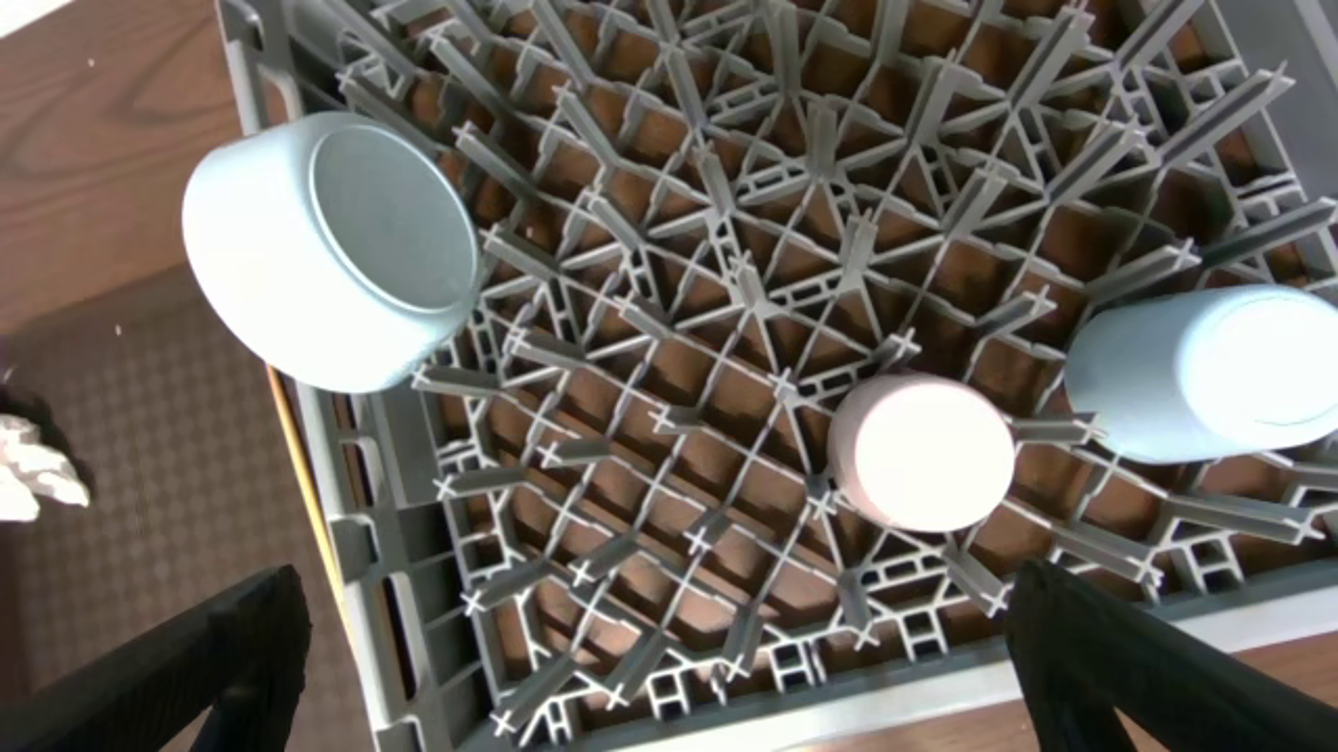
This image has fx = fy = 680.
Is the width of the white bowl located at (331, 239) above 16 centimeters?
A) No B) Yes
A
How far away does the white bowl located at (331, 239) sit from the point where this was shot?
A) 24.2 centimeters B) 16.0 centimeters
A
